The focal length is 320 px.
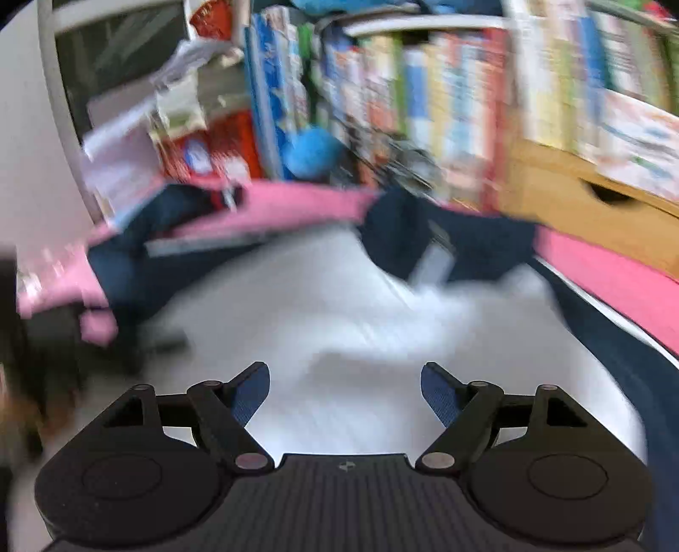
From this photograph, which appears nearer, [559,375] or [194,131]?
[559,375]

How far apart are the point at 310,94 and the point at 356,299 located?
31.3 cm

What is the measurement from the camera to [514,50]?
24.2cm

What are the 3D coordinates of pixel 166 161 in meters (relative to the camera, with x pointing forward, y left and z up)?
(0.594, 0.411, 0.303)

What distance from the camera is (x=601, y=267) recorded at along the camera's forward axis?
9.28 inches

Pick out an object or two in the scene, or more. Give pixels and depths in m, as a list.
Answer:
- navy collar [425,238]: 0.284 m

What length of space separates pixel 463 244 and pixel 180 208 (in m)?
0.36

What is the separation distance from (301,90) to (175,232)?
263 millimetres

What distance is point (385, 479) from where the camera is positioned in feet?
0.17

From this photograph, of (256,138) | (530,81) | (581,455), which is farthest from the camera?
(256,138)

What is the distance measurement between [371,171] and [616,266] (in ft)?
1.08

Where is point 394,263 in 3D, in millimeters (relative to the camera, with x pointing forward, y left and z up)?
(266, -40, 26)

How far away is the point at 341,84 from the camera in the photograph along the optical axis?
0.35 m

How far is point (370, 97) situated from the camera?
35.4cm

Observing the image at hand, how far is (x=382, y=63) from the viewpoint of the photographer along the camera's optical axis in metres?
0.32

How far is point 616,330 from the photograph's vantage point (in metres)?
0.17

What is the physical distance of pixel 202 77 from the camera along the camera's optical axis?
355mm

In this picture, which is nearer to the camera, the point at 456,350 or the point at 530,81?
the point at 456,350
